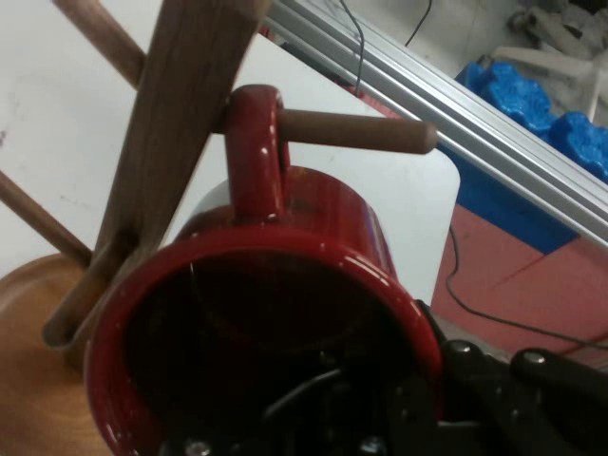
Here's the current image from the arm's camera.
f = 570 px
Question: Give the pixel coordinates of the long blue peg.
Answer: I can't answer that: there isn't a long blue peg in the photo.

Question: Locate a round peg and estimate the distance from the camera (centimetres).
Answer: (362, 131), 15.7 cm

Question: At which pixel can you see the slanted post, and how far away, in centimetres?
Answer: (180, 123), 16.6 cm

